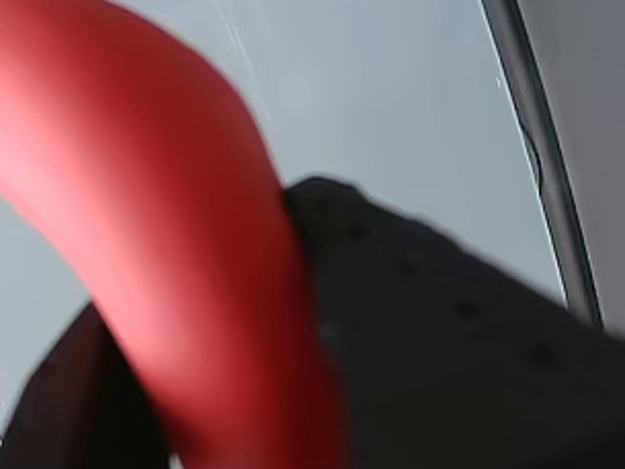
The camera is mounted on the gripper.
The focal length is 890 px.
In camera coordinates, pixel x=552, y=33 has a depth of 490 mm.
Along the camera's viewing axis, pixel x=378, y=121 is 490 mm out.
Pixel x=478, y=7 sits 505 mm from the camera.
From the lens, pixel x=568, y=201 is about 535 mm away.
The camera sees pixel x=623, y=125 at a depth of 463 mm.
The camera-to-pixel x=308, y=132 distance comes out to 477 mm.
